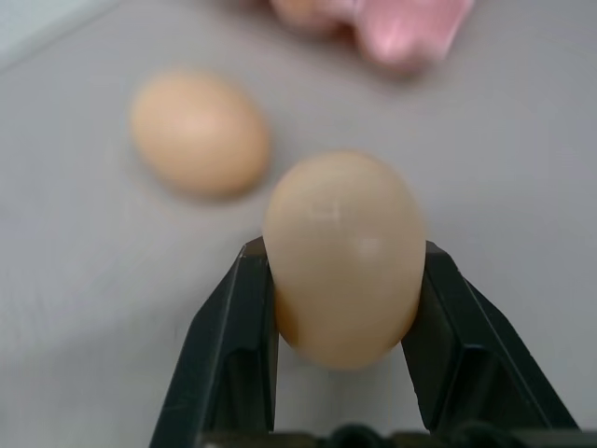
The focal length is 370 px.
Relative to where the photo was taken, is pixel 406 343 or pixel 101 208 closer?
pixel 406 343

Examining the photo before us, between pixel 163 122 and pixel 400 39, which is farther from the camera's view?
pixel 400 39

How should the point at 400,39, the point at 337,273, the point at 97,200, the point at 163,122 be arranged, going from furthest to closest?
the point at 400,39, the point at 97,200, the point at 163,122, the point at 337,273

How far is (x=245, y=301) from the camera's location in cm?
6.6

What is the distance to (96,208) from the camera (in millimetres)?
130

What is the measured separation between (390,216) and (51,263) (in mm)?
112

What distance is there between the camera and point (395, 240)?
7.2 cm

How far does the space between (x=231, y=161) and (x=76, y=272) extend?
0.063 m

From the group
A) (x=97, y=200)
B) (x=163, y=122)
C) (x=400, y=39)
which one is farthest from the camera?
(x=400, y=39)

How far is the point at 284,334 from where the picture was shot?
0.078 m

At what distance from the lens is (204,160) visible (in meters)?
0.113

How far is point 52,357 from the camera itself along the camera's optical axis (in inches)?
4.24

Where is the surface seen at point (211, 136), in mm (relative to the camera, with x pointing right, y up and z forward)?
(-26, 27, 111)

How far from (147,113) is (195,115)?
0.052ft

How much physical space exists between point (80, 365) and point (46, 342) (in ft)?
0.045

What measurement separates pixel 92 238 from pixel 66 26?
11.8cm

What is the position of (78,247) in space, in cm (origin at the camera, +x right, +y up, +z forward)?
(-7.5, -0.7, 12.3)

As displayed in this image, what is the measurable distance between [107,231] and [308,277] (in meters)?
0.088

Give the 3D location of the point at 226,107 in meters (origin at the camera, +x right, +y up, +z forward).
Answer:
(-0.023, 0.037, 0.115)

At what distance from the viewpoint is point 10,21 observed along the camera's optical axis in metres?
0.171

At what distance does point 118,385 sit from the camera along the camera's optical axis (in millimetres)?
105

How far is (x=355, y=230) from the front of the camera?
71 millimetres

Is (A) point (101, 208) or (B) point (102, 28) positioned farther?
(B) point (102, 28)
